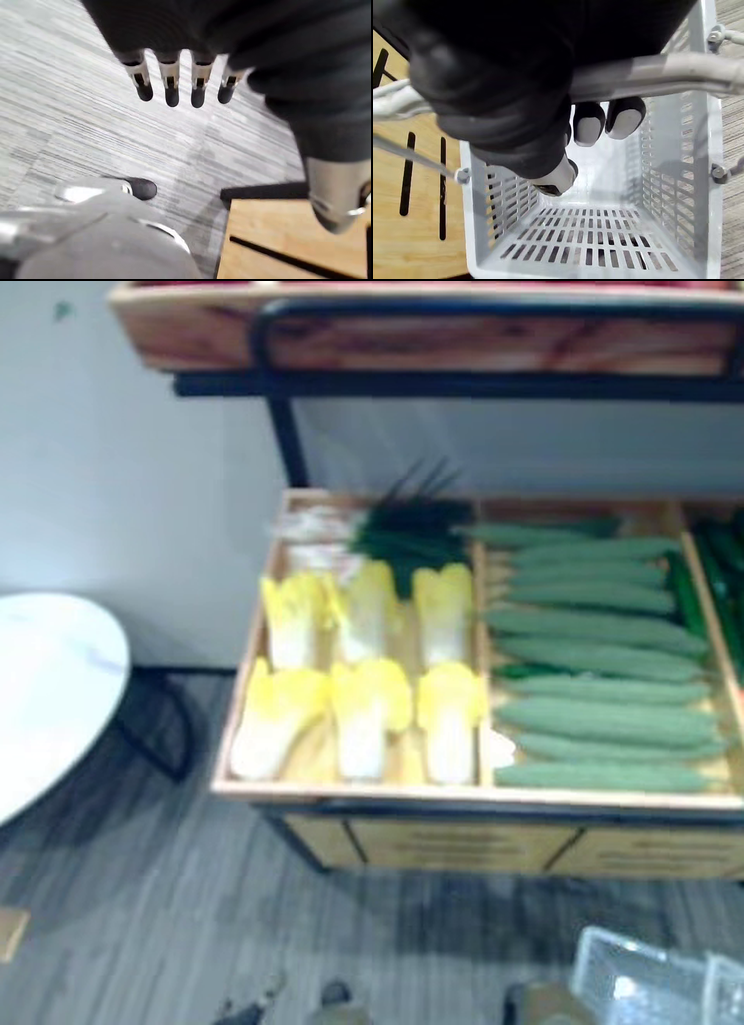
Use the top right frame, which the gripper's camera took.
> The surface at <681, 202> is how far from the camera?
Around 21.1 cm.
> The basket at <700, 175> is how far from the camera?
Around 17.7 cm.
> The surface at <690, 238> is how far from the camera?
Around 19.6 cm.
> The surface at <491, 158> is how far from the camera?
Around 6.8 cm.
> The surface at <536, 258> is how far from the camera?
Around 24.2 cm.
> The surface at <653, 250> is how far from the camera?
Around 22.6 cm.
